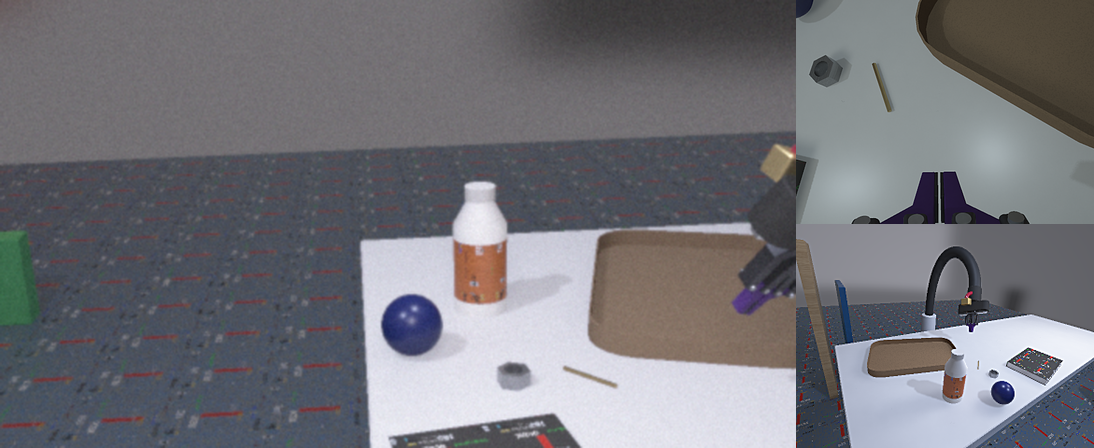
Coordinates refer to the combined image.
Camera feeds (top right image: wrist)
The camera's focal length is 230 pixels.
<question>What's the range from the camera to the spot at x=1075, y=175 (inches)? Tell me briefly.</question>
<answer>Somewhere near 6.0 inches.</answer>
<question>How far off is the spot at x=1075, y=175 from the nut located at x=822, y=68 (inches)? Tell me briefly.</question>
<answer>~9.6 inches</answer>
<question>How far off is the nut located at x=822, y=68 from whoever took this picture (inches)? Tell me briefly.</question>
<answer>That's 9.4 inches.</answer>
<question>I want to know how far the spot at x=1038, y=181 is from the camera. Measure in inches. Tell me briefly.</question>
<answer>That's 6.3 inches.</answer>
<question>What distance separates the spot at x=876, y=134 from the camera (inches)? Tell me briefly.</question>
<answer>Maybe 8.1 inches.</answer>
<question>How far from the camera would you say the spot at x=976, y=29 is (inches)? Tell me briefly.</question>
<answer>The spot at x=976, y=29 sits about 7.8 inches away.</answer>
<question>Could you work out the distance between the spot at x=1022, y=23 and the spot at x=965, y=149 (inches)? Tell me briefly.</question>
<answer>Around 4.4 inches, point to point.</answer>
